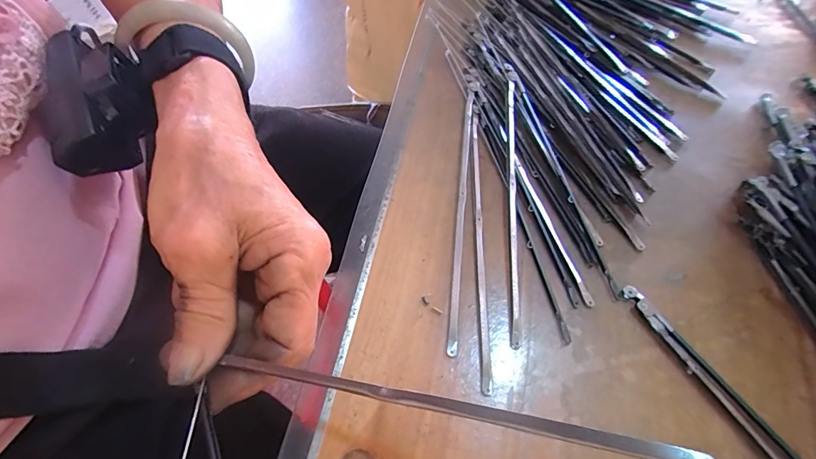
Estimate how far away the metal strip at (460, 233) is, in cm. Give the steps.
Opposite edges: (470, 83), (451, 356)
Physical size ≈ 16.3 cm
Size in pixels = √((470 - 451)² + (356 - 83)²) = 274 px
Focal length ≈ 400 px
Distance from the camera = focal length · physical size / size in pixels = 400 · 16.3 / 274 = 23.8 cm
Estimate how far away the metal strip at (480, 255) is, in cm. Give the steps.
Opposite edges: (475, 115), (487, 395)
Physical size ≈ 15.9 cm
Size in pixels = √((487 - 475)² + (395 - 115)²) = 280 px
Distance from the camera = focal length · physical size / size in pixels = 400 · 15.9 / 280 = 22.7 cm
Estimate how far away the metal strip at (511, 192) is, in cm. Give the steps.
Opposite edges: (511, 72), (515, 349)
Physical size ≈ 16.5 cm
Size in pixels = √((515 - 511)² + (349 - 72)²) = 277 px
Distance from the camera = focal length · physical size / size in pixels = 400 · 16.5 / 277 = 23.8 cm
